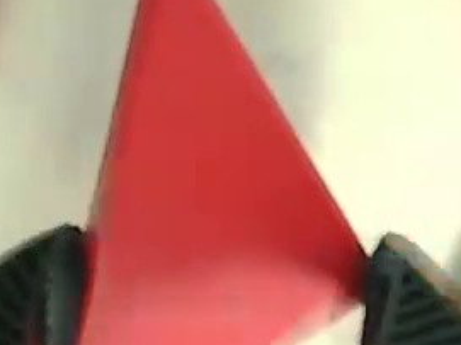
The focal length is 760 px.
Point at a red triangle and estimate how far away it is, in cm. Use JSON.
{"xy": [227, 245], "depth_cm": 11.2}
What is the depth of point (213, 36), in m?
0.11
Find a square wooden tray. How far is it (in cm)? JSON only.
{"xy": [458, 67], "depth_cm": 14.2}
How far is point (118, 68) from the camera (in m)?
0.15
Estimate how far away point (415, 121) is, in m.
0.14
